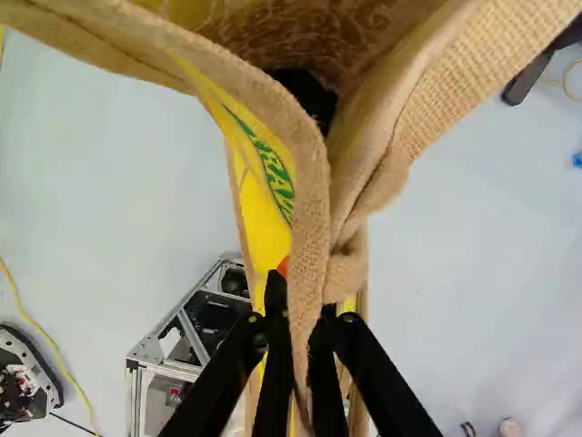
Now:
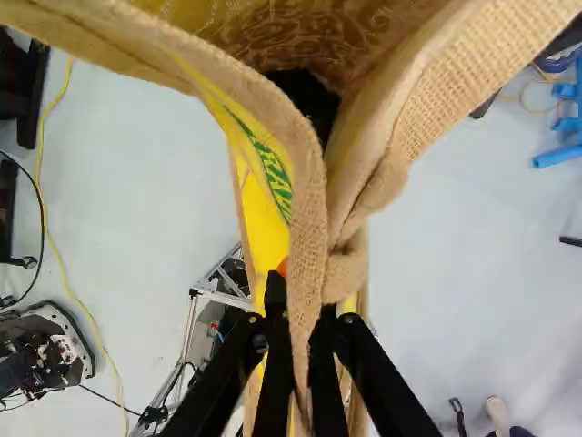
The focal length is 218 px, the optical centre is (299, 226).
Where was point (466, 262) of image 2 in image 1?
[489, 278]
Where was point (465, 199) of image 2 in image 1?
[493, 205]
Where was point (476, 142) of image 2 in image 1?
[510, 135]
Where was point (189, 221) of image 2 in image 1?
[157, 233]
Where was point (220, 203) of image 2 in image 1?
[194, 211]
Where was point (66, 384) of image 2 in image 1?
[31, 417]
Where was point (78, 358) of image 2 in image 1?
[41, 389]
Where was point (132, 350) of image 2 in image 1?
[101, 378]
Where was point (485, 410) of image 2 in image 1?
[498, 432]
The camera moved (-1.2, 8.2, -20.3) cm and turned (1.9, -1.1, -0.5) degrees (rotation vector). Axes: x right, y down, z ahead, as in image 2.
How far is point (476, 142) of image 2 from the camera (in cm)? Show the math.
Same point in image 1: (510, 135)
Lens distortion: too large to triangulate
Depth by eye ≈ 99.0 cm
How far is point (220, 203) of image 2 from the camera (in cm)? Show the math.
Same point in image 1: (194, 211)
Lens distortion: small
With the camera's turn undone = (194, 211) rotated by (-1.9, 1.1, 0.5) degrees = (199, 217)
Parallax in x = 199 - 220 = -21 px
Pixels from centre = 199 - 299 = -100 px
Depth = (focal length * move right - pixels from centre * move ahead) / parallax = (218 * (-1.2) - (-100) * (-20.3)) / (-21) = (-261.6 - 2030) / (-21) = -2291.6 / (-21) = 109.1 cm
